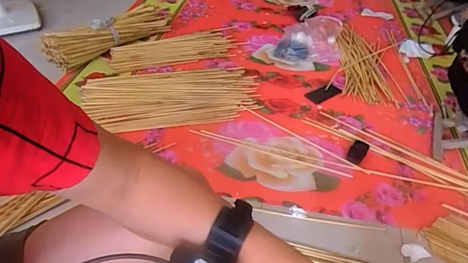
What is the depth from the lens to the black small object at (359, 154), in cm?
116.6
